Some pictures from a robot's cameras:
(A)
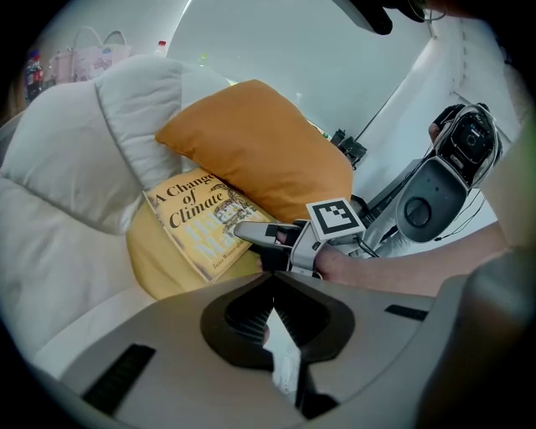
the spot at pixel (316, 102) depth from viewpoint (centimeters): 75.0
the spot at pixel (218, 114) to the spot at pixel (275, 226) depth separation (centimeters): 4.7
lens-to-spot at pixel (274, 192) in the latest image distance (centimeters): 27.2
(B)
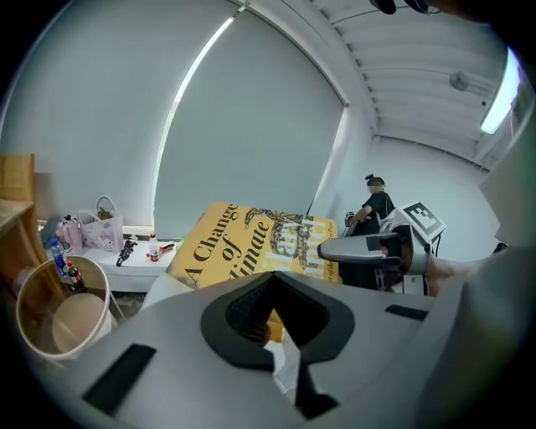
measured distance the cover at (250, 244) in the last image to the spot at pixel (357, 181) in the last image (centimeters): 253.1
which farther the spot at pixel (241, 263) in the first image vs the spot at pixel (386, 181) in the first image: spot at pixel (386, 181) in the first image
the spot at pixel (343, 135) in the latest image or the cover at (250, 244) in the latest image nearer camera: cover at (250, 244) in the latest image
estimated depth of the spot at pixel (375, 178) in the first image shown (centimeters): 161.2
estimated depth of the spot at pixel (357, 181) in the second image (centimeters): 202.1
